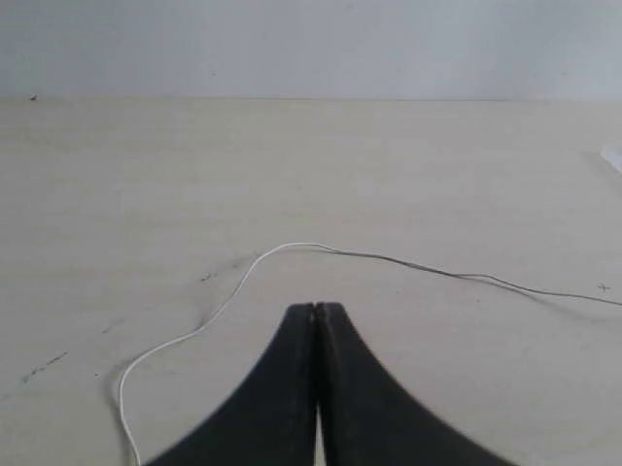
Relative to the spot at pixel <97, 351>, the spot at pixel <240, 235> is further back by 0.105 meters.
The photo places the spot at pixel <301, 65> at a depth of 0.640 meters.
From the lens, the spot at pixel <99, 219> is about 0.421 meters away.
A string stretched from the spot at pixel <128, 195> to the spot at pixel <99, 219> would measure 0.042 meters.
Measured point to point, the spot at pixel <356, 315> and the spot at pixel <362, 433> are 0.287 meters apart.
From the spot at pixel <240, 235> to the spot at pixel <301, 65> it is 0.316 meters.
